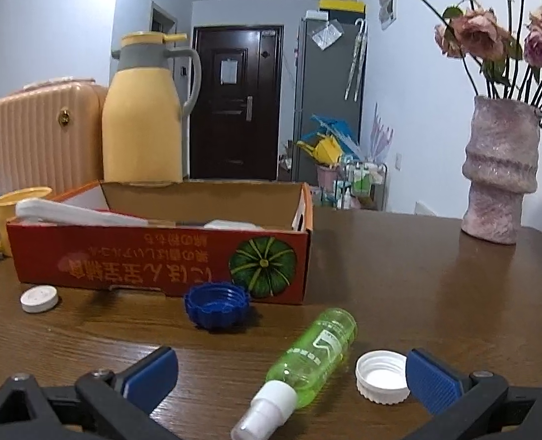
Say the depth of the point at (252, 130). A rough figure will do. 456 cm.
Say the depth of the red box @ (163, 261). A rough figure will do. 32 cm.
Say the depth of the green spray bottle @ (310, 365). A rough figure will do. 20 cm.
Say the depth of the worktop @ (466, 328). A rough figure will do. 29 cm.
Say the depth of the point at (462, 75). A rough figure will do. 108 cm.
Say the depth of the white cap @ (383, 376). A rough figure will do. 21 cm.
